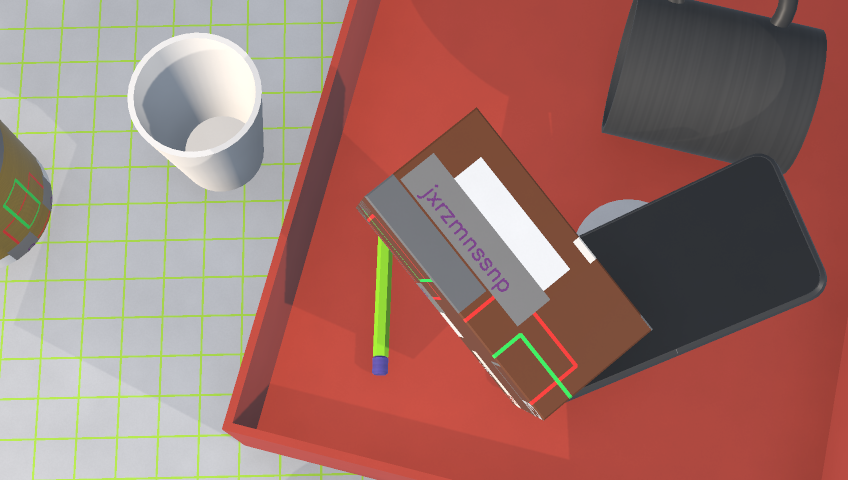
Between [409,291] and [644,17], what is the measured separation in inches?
7.46

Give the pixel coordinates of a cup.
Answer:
(201, 108)

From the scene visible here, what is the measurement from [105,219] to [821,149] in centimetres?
40.1

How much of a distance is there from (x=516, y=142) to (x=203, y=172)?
176 mm

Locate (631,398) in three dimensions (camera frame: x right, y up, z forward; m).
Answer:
(0.110, -0.084, 0.631)

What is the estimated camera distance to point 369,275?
0.649 meters

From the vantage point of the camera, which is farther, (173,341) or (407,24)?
(407,24)

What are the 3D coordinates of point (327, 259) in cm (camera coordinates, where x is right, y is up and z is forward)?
(-5.3, -1.1, 65.1)

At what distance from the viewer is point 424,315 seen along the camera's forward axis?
0.643m

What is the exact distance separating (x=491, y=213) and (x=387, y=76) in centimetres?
18.4

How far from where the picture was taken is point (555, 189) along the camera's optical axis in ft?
2.172

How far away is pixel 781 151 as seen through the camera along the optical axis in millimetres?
610

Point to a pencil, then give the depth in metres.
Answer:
(382,310), 0.636 metres

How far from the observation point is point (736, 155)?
24.47 inches

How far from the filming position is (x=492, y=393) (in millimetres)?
632

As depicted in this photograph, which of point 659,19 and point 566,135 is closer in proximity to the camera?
point 659,19

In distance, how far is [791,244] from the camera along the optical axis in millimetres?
567

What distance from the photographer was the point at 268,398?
0.631 metres

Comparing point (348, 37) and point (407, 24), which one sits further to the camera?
point (407, 24)
